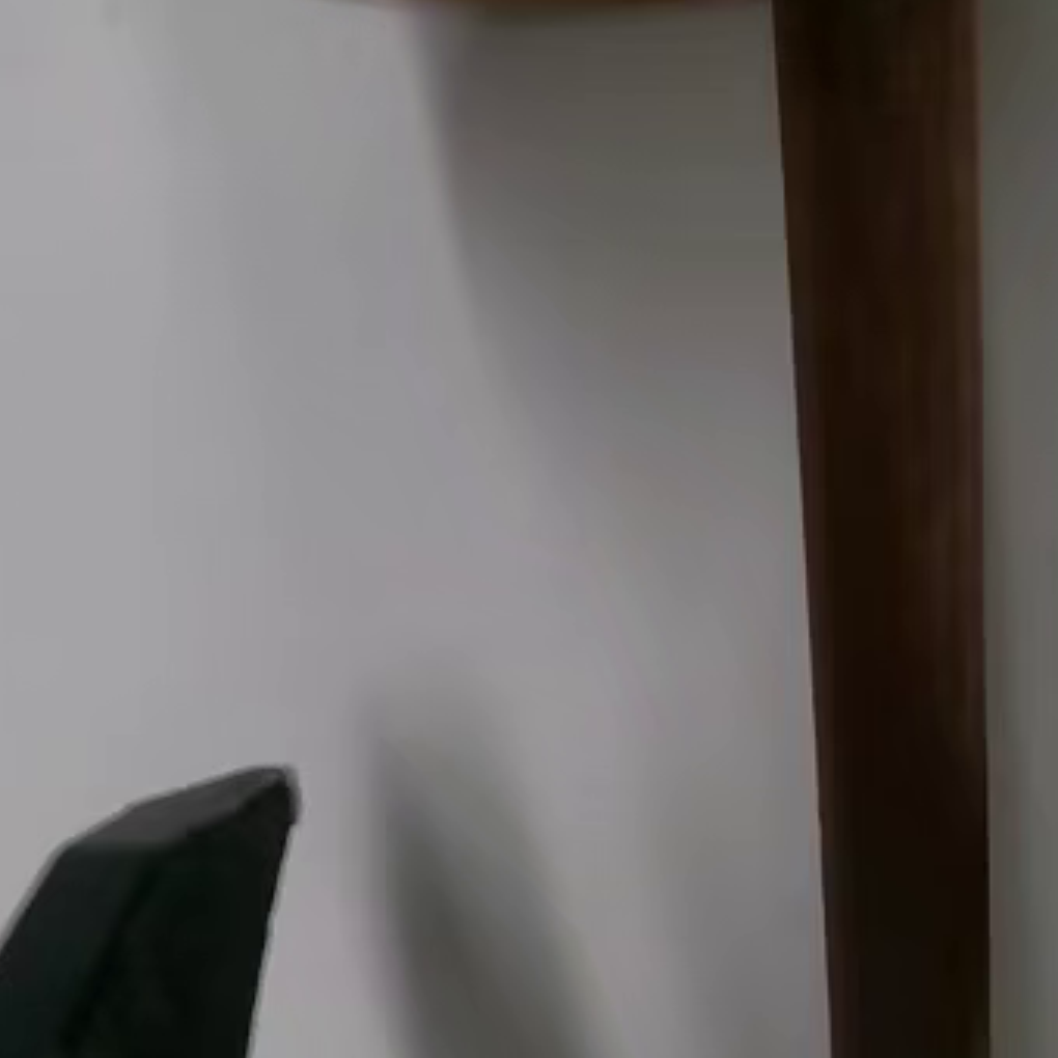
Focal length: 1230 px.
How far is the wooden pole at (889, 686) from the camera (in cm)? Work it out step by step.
Real size ≈ 1.2 cm
Opposite edges: (814, 690), (985, 683)
Size in the image = √((985 - 814)² + (690 - 683)²) = 171 px
Depth = focal length · real size / size in the image = 1230 · 1.2 / 171 = 8.6 cm
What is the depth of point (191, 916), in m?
0.08
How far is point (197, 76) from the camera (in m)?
0.12
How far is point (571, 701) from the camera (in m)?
0.12
